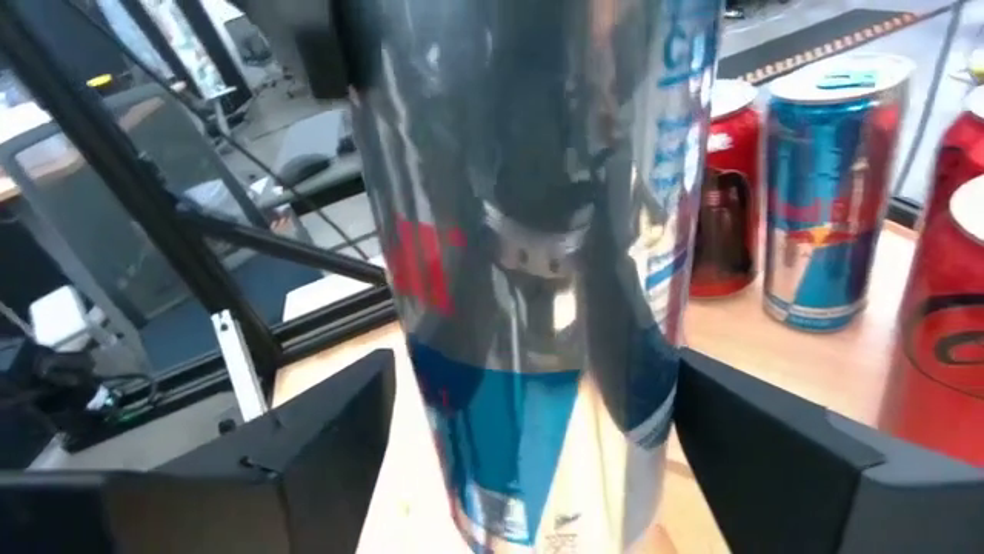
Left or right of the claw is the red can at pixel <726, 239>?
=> right
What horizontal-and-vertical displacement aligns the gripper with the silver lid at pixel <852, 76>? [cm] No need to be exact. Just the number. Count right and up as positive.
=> [15, 6]
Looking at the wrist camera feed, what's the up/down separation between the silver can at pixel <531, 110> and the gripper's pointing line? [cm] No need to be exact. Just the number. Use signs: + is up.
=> 5
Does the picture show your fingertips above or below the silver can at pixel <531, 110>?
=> below
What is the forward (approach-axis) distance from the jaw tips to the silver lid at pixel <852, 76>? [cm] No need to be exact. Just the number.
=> 14
